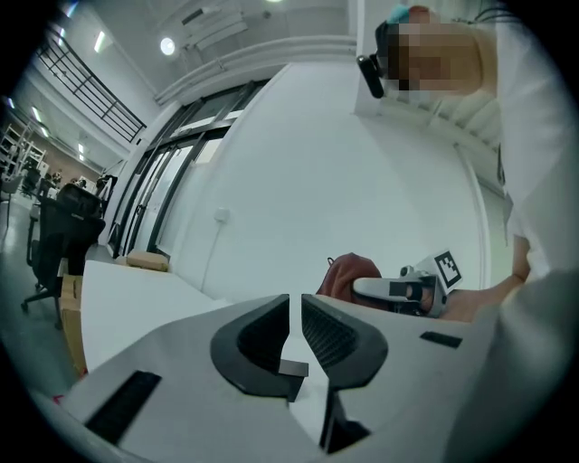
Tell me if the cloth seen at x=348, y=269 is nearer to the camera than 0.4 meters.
yes
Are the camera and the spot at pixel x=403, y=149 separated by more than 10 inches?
yes
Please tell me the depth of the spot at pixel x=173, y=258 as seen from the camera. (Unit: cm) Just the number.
81
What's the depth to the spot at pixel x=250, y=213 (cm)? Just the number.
82
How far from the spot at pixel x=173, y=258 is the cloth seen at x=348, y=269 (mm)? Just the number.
1145
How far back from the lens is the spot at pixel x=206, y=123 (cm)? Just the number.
183
